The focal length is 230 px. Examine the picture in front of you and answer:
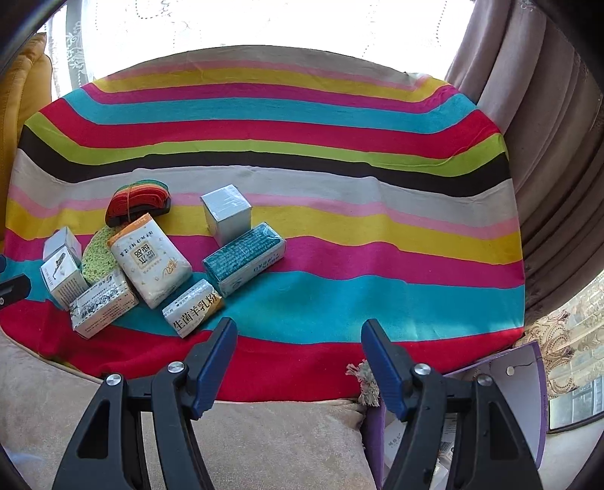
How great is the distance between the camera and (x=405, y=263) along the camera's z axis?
237 millimetres

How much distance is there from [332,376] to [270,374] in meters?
0.048

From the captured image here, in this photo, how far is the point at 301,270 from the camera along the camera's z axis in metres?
0.210

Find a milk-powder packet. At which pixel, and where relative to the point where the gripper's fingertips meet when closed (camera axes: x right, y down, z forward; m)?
(193, 307), offset (-0.078, -0.002, 0.028)

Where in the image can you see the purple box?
(521, 377)

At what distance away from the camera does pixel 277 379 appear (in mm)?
160

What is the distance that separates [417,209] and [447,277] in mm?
112

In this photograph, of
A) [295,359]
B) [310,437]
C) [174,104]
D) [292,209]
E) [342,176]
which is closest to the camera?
[310,437]

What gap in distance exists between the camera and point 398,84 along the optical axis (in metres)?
0.396

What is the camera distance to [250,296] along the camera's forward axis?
18.7 cm

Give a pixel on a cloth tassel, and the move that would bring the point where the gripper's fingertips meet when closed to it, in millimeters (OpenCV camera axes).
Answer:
(364, 380), offset (50, 55, 27)

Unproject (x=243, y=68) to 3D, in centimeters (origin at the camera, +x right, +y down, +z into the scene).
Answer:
(-11.6, -41.2, 35.9)

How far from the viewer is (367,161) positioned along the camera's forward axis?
34.8 cm

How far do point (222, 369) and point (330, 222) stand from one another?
0.653ft

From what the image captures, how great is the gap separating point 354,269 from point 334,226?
56mm

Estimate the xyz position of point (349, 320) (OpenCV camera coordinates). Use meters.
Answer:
(0.044, 0.051, 0.191)

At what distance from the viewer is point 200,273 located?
20.2 cm

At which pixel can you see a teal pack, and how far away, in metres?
(243, 258), 0.186 metres

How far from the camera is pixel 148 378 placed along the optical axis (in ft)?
0.226

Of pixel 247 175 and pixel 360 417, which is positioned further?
pixel 247 175
